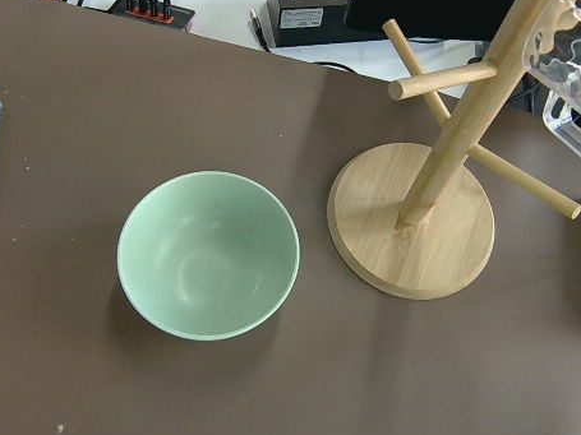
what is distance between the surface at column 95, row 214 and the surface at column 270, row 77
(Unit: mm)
~217 mm
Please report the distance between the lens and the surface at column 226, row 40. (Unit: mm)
About 731 mm from the camera.
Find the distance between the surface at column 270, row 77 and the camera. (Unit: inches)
The depth is 23.1 in.
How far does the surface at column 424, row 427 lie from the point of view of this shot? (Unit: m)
It's roughly 0.460 m from the lens.
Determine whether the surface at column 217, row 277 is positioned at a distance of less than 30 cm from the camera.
no
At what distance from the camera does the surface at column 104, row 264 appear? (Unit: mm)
The surface at column 104, row 264 sits about 491 mm away.
